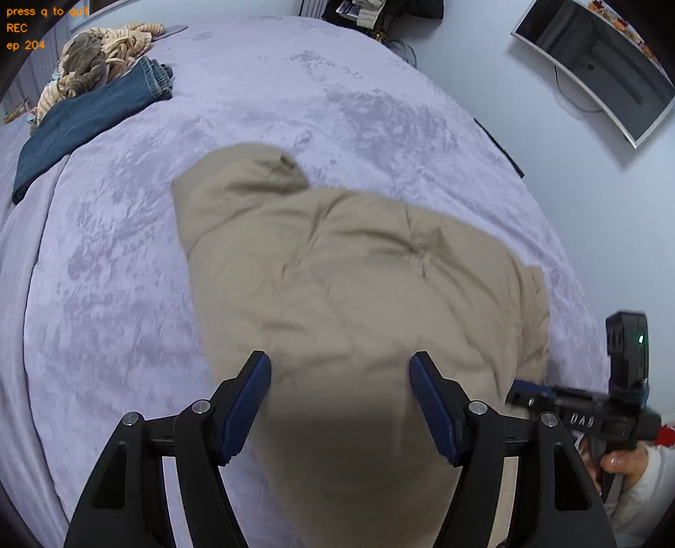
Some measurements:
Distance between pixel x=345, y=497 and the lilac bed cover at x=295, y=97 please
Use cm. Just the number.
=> 53.2
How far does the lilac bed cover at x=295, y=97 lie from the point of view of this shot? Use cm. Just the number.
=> 37.5
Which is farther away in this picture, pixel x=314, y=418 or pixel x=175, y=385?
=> pixel x=175, y=385
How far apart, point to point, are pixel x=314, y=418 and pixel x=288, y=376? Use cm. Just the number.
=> 2.3
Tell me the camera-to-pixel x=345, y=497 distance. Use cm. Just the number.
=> 9.6
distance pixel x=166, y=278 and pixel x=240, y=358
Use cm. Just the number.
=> 15.3
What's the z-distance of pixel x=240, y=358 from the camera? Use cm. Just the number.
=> 12.5
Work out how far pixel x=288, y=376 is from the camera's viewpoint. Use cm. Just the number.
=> 11.6
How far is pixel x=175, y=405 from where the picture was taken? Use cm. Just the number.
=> 17.5
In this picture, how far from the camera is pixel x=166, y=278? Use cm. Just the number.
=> 21.3
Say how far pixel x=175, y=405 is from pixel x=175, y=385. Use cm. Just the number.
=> 1.9
